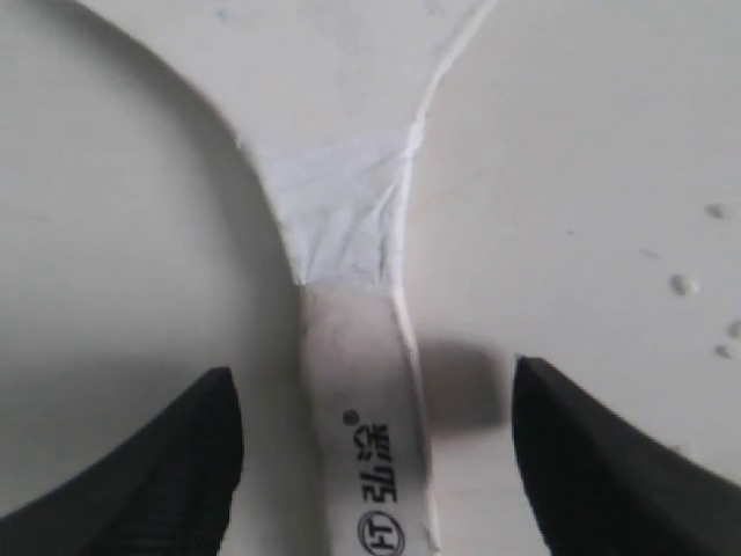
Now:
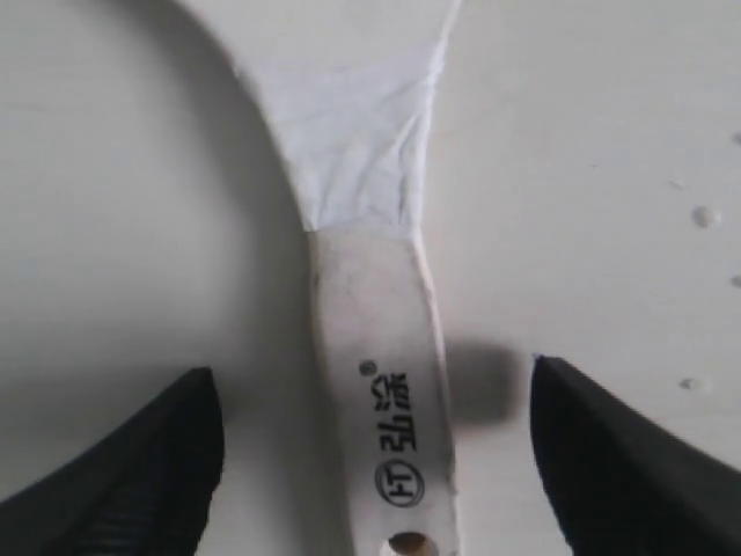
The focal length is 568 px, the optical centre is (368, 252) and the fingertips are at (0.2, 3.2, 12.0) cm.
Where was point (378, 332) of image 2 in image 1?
[361, 383]
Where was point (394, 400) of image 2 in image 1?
[375, 450]
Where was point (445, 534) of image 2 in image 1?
out of view
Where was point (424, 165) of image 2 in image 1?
[403, 228]
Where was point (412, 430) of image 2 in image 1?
[393, 481]
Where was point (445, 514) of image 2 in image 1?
out of view
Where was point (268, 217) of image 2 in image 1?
[266, 271]
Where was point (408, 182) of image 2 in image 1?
[387, 243]
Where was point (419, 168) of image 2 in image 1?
[398, 231]
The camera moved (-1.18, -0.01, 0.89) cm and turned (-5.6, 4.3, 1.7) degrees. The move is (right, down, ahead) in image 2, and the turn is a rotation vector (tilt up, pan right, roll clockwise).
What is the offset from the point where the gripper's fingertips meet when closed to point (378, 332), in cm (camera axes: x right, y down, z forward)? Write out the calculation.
Match in image 1: (361, 383)
Lens distortion: small
Corrected for the turn = (361, 383) rotated by (5.6, -4.3, -1.7) degrees = (322, 327)
Shift in x = 322 - 378 = -56 px
Pixels from centre = 322 - 368 = -46 px
Depth = (focal length · move right - pixels from centre · move ahead) / shift = (568 · (-1.18) - (-46) · 0.89) / (-56) = (-670.24 - (-40.94)) / (-56) = -629.3 / (-56) = 11.2 cm
Right of the camera = (x - centre x) · depth / focal length = (378 - 368) · 11.2 / 568 = 0.2 cm
Down from the camera = (y - centre y) · depth / focal length = (332 - 252) · 11.2 / 568 = 1.6 cm
Offset = (right, down, depth) - fingertips = (0.2, 1.6, 11.2) - (0.2, 3.2, 12.0) = (0.0, -1.6, -0.8) cm
Would the fingertips close on that exact spot? maybe
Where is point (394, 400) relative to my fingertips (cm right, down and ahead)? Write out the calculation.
Match in image 1: (375, 450)
Lens distortion: small
Corrected for the turn = (375, 450) rotated by (5.6, -4.3, -1.7) degrees = (338, 390)
Shift in x = 338 - 394 = -56 px
Pixels from centre = 338 - 368 = -30 px
Depth = (focal length · move right - pixels from centre · move ahead) / shift = (568 · (-1.18) - (-30) · 0.89) / (-56) = (-670.24 - (-26.7)) / (-56) = -643.54 / (-56) = 11.5 cm
Right of the camera = (x - centre x) · depth / focal length = (394 - 368) · 11.5 / 568 = 0.5 cm
Down from the camera = (y - centre y) · depth / focal length = (400 - 252) · 11.5 / 568 = 3.0 cm
Offset = (right, down, depth) - fingertips = (0.5, 3.0, 11.5) - (0.2, 3.2, 12.0) = (0.3, -0.2, -0.5) cm
Would the fingertips close on that exact spot? yes
